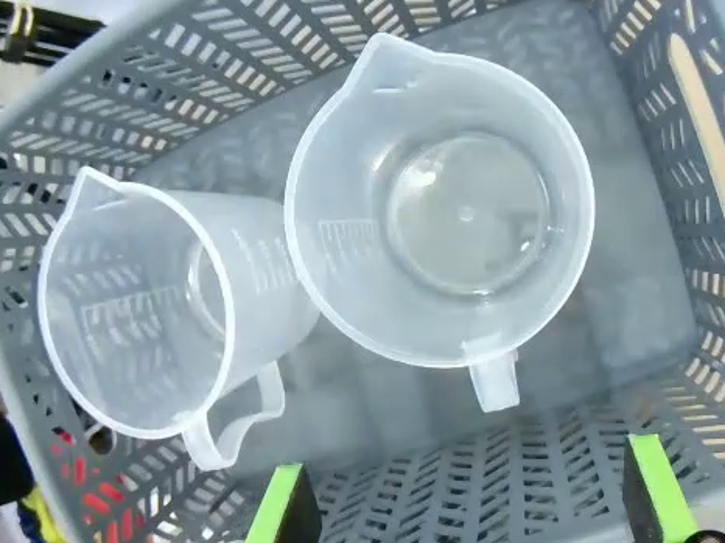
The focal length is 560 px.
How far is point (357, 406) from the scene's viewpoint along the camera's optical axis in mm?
296

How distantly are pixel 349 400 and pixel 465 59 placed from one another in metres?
0.195

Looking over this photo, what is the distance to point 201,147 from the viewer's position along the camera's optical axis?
30.4 cm

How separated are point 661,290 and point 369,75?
18.1cm

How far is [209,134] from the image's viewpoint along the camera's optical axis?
0.302 meters

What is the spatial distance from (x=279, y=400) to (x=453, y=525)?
119 mm

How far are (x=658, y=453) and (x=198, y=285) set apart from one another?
0.257m

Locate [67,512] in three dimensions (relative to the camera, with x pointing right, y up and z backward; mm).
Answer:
(-134, -104, -212)

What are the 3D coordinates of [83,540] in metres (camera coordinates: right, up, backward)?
(-0.128, -0.117, -0.212)

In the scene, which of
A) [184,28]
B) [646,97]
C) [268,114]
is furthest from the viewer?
[268,114]

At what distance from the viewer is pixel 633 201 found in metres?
0.253

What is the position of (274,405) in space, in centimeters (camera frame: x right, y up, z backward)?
(-4.6, -6.8, -28.4)

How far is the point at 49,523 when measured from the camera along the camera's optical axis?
1194 mm

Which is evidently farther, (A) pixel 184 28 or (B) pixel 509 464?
(B) pixel 509 464

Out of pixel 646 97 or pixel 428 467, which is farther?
pixel 428 467

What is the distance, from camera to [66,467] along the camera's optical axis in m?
0.222

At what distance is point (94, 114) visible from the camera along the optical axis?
230 mm

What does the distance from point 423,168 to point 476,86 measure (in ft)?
0.360

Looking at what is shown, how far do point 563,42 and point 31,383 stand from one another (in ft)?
0.976

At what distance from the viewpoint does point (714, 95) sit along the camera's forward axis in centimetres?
15.5

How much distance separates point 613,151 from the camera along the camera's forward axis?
0.253 metres

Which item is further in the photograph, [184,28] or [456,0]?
[456,0]

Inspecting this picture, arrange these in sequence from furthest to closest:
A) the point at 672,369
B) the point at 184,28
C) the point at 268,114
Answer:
the point at 268,114 → the point at 672,369 → the point at 184,28
